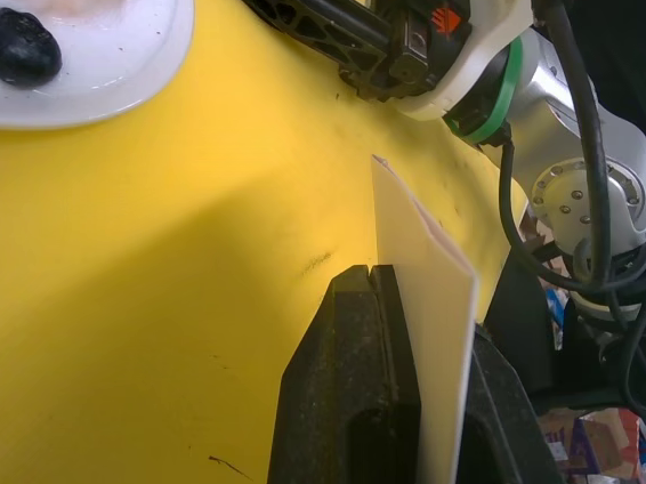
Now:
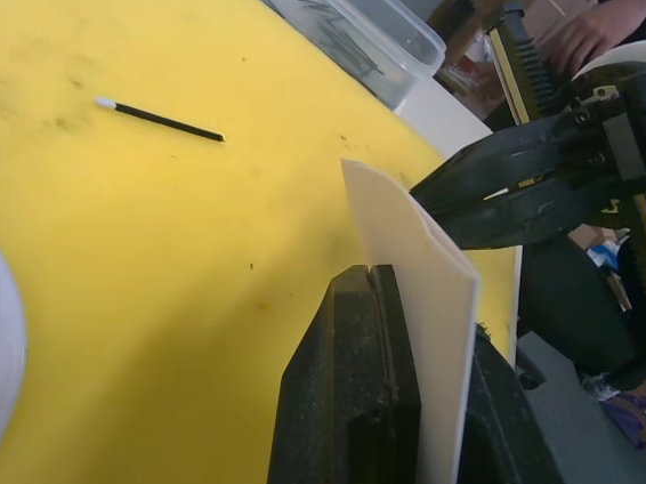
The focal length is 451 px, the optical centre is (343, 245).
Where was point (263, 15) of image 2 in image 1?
out of view
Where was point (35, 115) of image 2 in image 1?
out of view
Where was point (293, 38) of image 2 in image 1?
out of view
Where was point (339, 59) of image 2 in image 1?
out of view
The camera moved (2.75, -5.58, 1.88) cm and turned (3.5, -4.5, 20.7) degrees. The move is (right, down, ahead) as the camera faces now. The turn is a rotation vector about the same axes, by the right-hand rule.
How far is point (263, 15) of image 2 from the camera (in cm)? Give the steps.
Same point in image 1: out of view, so can't triangulate
Estimated depth ≈ 35.9 cm
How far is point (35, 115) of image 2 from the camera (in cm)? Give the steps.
Same point in image 1: out of view, so can't triangulate
Estimated depth ≈ 17.9 cm
